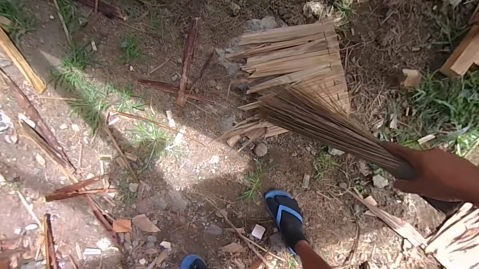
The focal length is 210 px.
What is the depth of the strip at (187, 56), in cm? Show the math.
Edge pixels: (194, 18), (180, 106)
Real span ≈ 32.6 cm
Span in pixels = √((194 - 180)² + (106 - 18)²) = 89 px
Distance from the camera = focal length · real span / span in pixels = 210 · 32.6 / 89 = 76.9 cm
